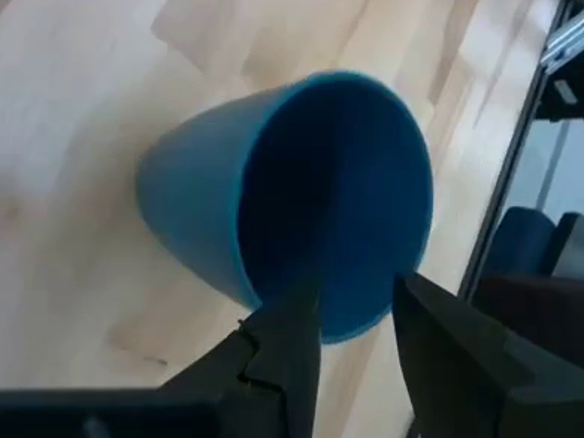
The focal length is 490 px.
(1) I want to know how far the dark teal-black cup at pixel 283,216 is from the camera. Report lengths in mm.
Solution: approx. 199 mm
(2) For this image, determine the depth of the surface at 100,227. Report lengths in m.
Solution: approx. 0.196 m
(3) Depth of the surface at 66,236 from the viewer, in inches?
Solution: approx. 7.4 in
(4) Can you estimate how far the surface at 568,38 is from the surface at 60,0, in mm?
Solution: approx. 384 mm
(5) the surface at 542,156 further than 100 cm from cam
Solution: yes
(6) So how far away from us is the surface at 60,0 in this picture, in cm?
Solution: approx. 17.7 cm
